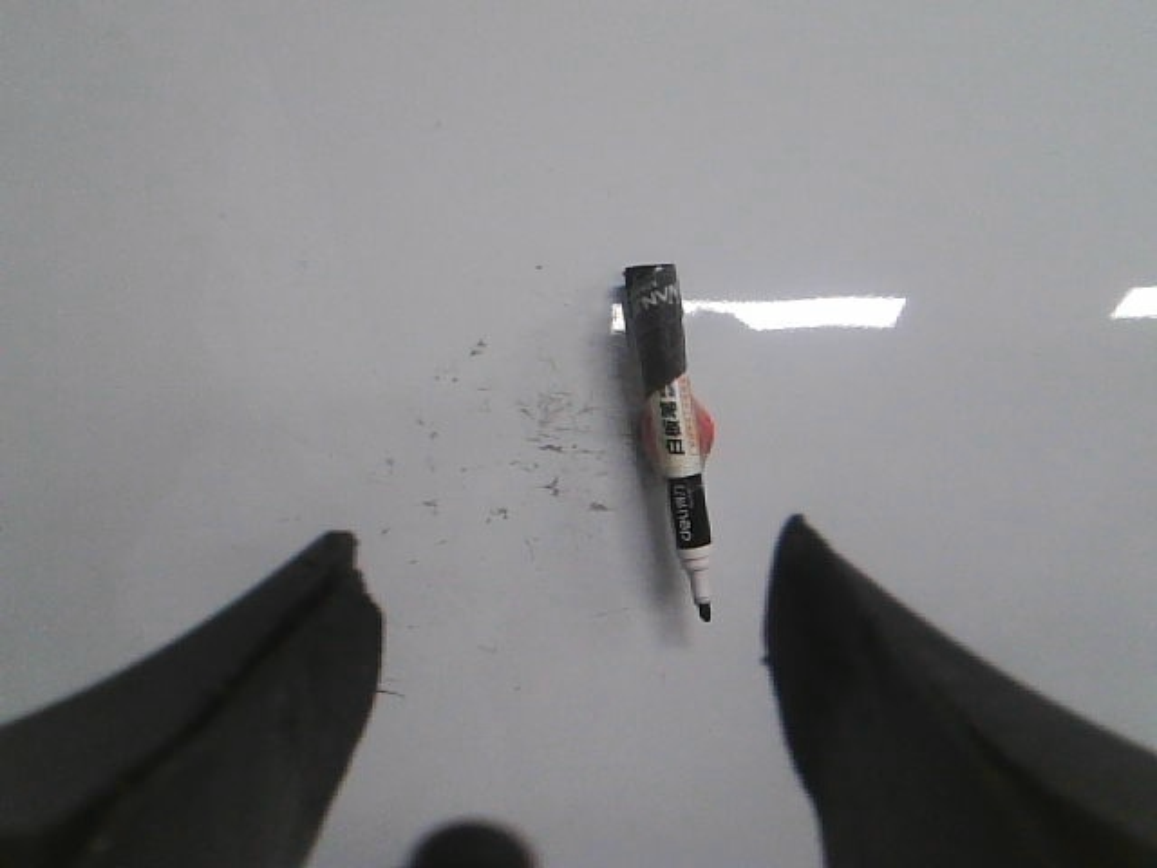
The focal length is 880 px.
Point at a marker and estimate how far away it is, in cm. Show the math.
Pixel: (653, 302)
Edges: (643, 266), (710, 606)
Size in pixels = sqrt((710 - 643)**2 + (606 - 266)**2) = 347 px
Real size ~ 13.4 cm
Distance = focal length * real size / size in pixels = 880 * 13.4 / 347 = 34.0 cm
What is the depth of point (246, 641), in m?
0.087
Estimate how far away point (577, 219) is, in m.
0.360
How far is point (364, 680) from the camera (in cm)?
11.4
